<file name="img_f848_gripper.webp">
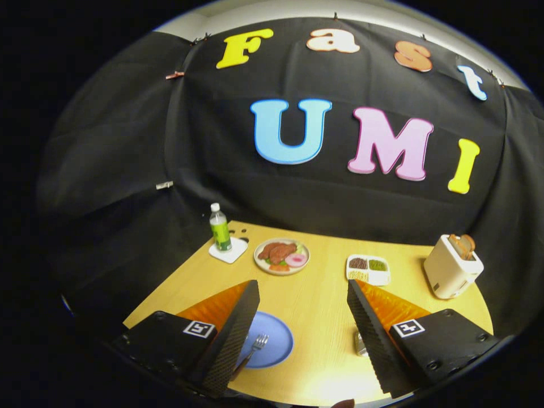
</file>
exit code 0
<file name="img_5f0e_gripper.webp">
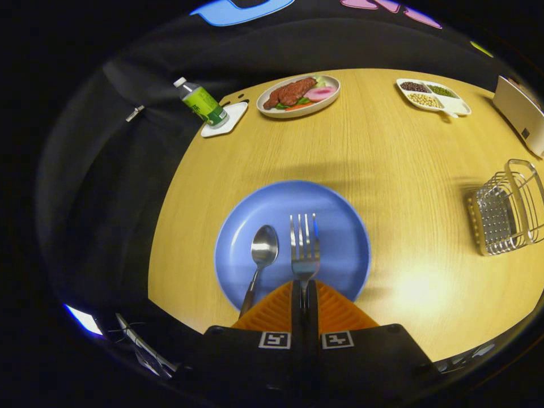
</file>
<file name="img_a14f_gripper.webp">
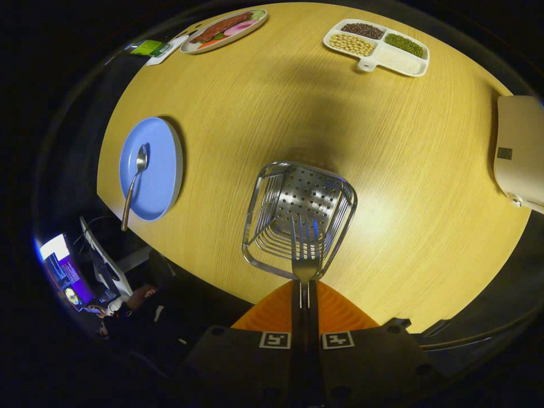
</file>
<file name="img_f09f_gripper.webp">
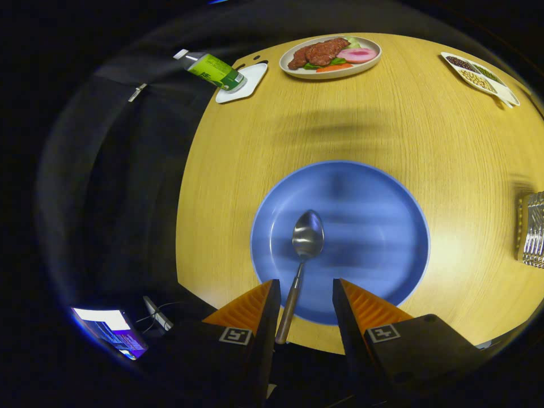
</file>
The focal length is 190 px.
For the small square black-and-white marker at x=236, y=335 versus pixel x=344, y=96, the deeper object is pixel x=344, y=96.
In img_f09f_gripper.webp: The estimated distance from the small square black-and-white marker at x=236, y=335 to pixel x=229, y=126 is 40 cm.
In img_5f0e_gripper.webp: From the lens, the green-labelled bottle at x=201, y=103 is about 38 cm away.
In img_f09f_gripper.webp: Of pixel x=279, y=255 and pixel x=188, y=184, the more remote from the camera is pixel x=188, y=184.
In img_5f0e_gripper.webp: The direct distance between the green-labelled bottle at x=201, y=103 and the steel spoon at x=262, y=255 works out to 43 cm.
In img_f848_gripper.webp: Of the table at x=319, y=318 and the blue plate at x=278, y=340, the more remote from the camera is the table.
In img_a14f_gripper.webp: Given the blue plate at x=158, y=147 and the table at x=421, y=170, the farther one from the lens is the blue plate.
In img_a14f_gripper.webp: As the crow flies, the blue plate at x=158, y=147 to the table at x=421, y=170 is 42 cm.
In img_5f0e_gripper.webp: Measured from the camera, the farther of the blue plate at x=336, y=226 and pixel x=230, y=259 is pixel x=230, y=259.
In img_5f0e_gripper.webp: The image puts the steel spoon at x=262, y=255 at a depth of 24 cm.
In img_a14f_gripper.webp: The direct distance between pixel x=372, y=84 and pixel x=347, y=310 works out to 28 cm.
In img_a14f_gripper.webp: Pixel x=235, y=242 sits 28 cm from the camera.
